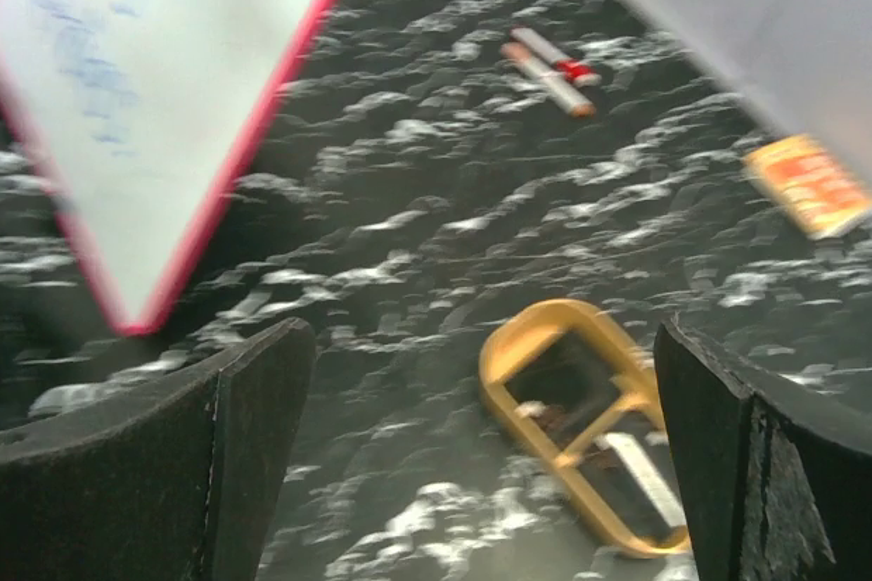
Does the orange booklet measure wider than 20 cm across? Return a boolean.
False
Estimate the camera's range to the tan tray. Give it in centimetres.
48.0 cm
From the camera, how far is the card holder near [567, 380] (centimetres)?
46.2 cm
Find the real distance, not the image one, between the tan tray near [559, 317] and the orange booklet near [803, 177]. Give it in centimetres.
32.2 cm
